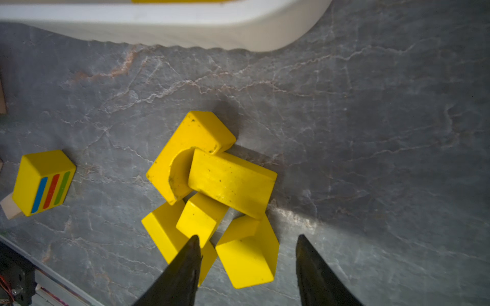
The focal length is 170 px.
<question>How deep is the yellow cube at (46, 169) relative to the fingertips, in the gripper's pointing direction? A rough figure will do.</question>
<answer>Close to 0.07 m.</answer>
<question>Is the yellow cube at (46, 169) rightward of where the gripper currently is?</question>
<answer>no</answer>
